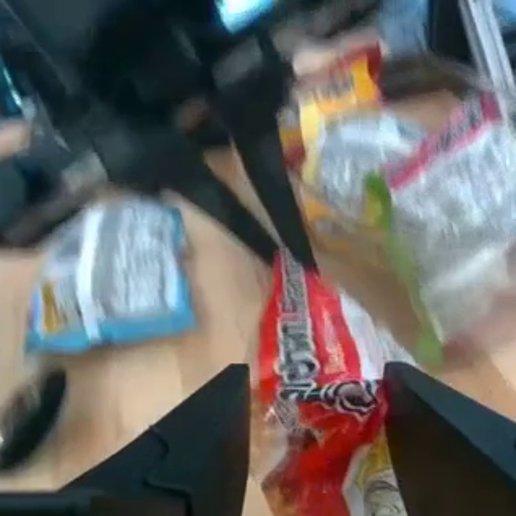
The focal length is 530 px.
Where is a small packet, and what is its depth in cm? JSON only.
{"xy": [112, 291], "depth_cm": 33.9}
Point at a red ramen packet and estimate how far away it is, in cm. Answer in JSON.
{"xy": [322, 461], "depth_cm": 10.6}
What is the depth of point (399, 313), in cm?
34.0
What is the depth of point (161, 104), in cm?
17.9
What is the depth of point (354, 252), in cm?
33.9
